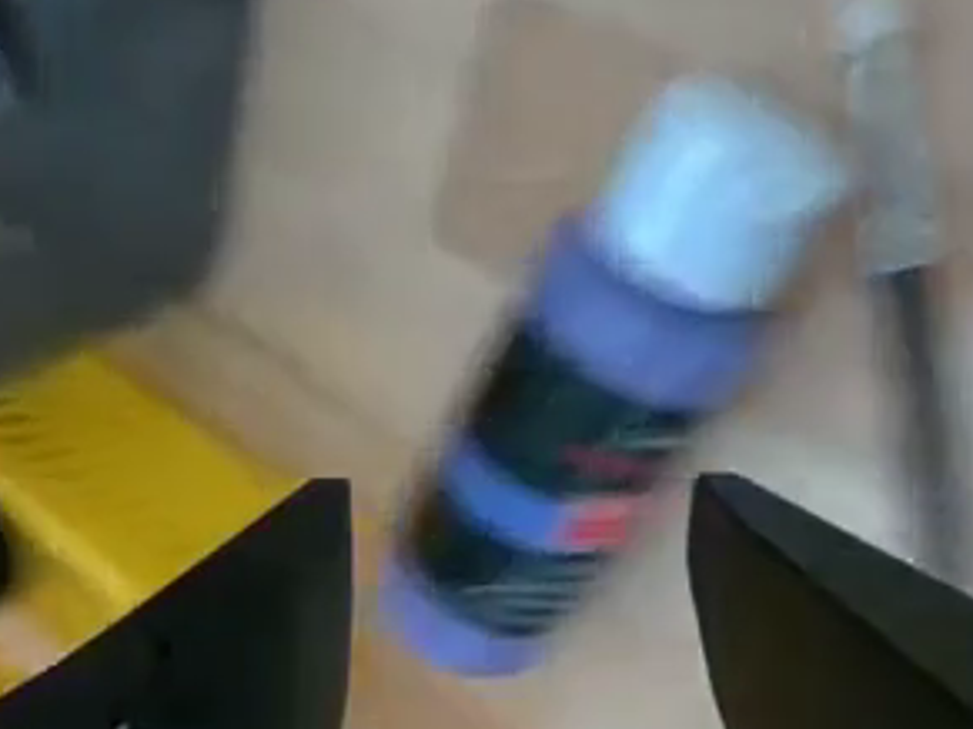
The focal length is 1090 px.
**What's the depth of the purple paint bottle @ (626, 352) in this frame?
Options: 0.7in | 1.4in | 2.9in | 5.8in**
5.8in

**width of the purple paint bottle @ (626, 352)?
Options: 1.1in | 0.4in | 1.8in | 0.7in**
1.1in

